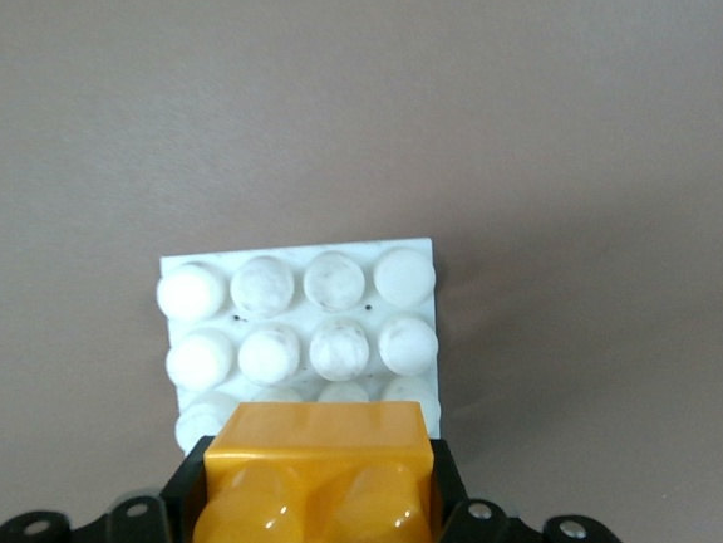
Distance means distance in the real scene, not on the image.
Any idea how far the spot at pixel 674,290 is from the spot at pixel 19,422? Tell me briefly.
Around 13.4 inches, point to point.
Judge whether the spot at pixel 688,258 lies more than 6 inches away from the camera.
Yes.
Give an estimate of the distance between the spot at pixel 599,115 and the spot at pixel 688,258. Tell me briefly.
Estimated: 3.5 inches.
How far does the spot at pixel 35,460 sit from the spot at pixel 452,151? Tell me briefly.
Looks like 10.2 inches.
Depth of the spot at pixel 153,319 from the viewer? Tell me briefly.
Close to 9.3 inches.
